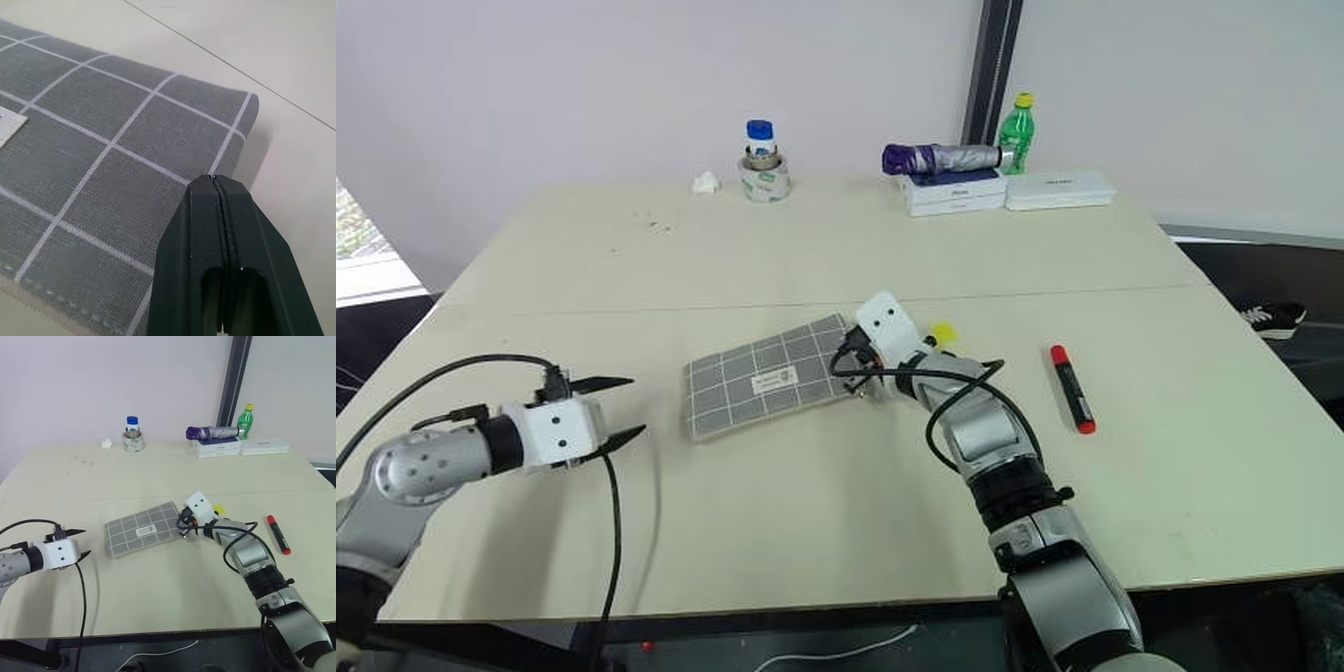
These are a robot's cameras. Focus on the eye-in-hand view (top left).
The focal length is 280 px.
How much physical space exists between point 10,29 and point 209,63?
0.125m

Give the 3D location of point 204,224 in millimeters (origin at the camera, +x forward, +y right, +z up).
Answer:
(66, 9, -14)

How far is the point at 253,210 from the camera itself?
7.0cm

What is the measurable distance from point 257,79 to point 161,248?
0.528 ft

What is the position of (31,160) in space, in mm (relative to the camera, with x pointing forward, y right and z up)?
(107, -52, 3)

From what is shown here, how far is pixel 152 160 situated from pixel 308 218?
7.7 cm

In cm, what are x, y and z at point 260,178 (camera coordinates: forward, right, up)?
(13.1, 4.5, -0.5)

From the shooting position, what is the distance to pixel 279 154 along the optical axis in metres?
0.144

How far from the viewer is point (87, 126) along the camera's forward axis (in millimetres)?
117

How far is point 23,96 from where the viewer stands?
0.126 meters

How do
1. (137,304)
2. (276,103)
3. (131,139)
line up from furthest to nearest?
(276,103), (131,139), (137,304)

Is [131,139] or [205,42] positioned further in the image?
[205,42]

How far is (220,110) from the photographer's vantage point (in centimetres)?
13.0

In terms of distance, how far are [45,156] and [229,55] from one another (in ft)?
0.522

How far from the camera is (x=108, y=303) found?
0.081 meters

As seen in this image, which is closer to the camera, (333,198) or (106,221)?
(106,221)

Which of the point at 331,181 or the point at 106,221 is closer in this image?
the point at 106,221

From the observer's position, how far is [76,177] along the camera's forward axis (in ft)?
0.339

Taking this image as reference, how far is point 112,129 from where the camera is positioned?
0.116 meters

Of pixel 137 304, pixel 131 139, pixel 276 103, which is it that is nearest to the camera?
pixel 137 304

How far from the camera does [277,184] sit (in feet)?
0.430

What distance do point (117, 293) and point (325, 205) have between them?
10.4cm

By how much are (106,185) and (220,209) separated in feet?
0.155
